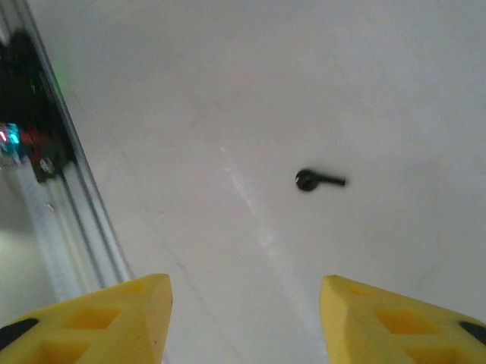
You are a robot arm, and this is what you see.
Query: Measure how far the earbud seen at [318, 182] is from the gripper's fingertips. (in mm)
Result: 124
